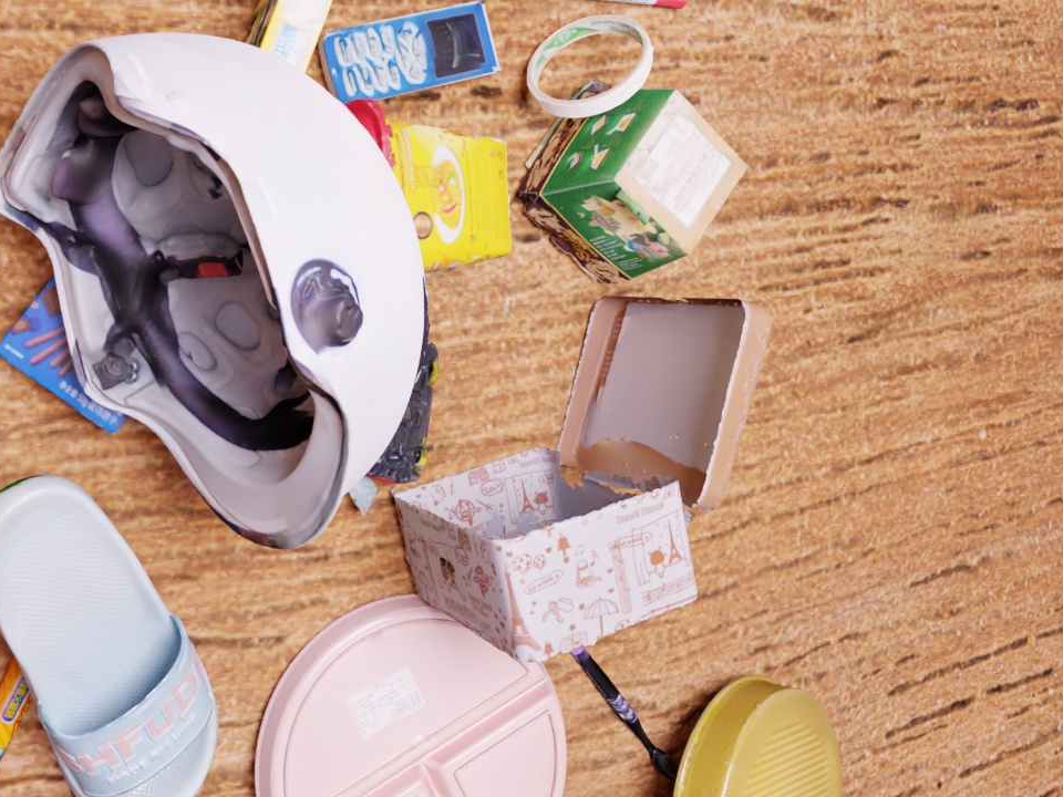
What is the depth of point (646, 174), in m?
0.656
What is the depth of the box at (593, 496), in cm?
67.0
